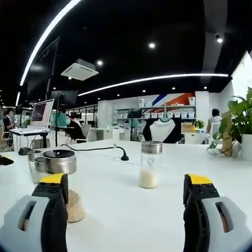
farther of the spot at (97,96) and the metal cap @ (58,161):
the spot at (97,96)
the seasoning bottle @ (75,209) camera distance:
12 centimeters
the white table @ (127,210) observed depth:
17 centimeters
true distance the metal cap @ (58,161) to the seasoning bottle @ (75,209):
8 centimeters
